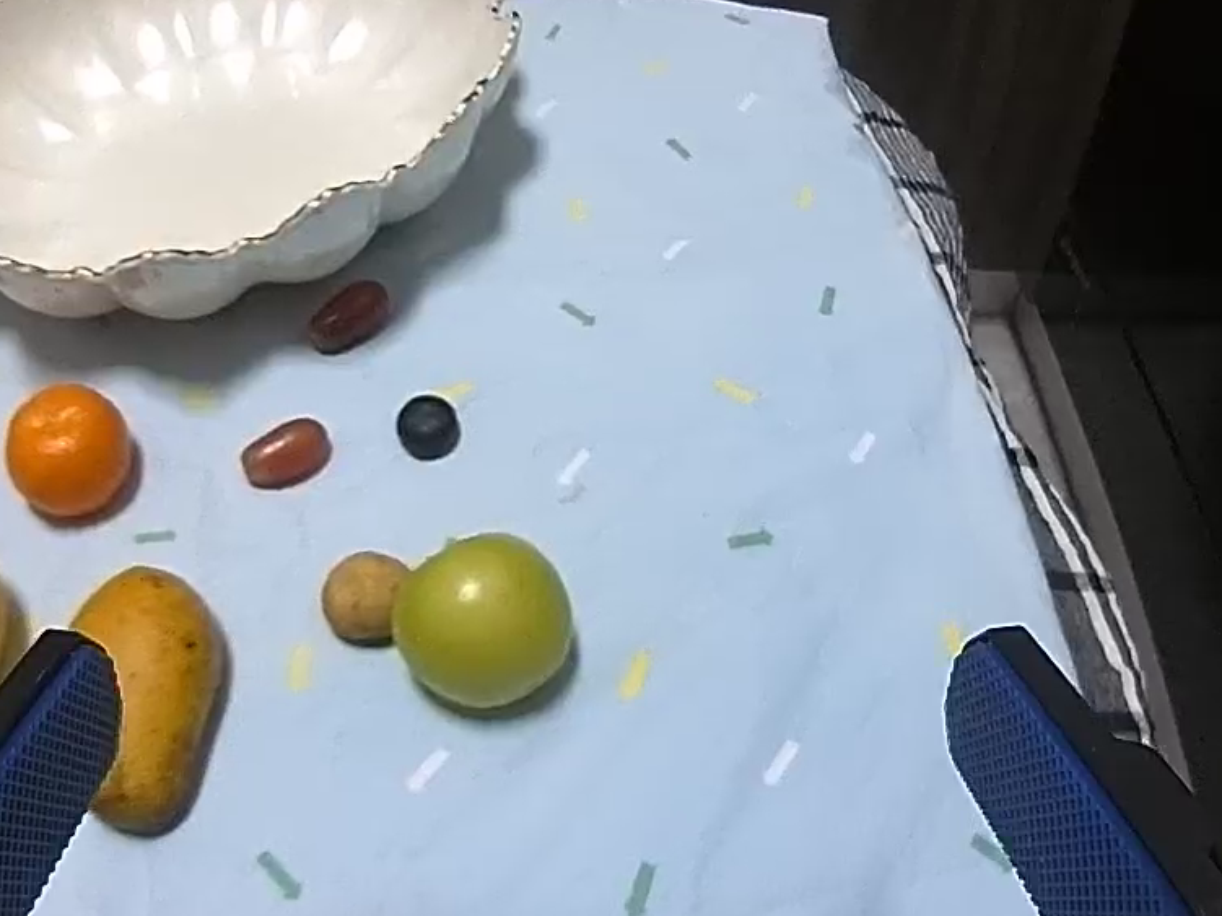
Operator: If the camera image were flipped horizontally, on which side of the green apple would the mango appear, right or left?
Robot: Right
Operator: Imagine wiping the image blank with a sideways stroke beginning at the left border. Does the mango vanish ahead of the centre point?
Robot: Yes
